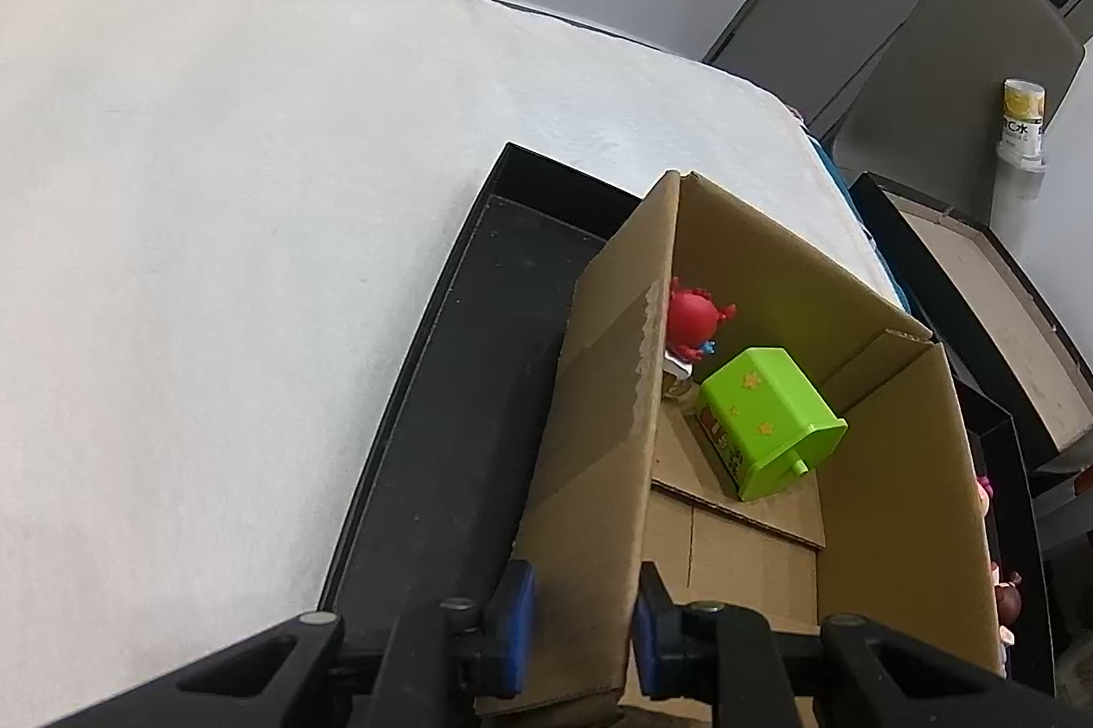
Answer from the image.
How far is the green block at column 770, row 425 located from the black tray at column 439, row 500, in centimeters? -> 13.6 centimeters
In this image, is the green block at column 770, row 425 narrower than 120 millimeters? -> Yep
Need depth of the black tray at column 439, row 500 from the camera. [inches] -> 9.2 inches
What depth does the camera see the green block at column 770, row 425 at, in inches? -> 10.3 inches
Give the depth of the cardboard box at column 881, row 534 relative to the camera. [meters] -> 0.252 meters
